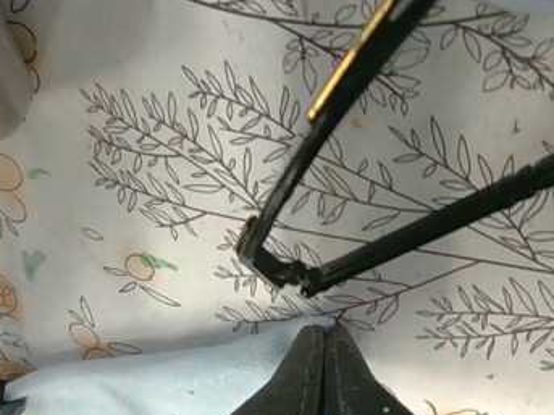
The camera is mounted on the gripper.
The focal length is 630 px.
pixel (297, 205) depth from viewpoint: 5 in
distance pixel (71, 170) to pixel (297, 205): 2 in
viewer distance to pixel (70, 192): 6 in
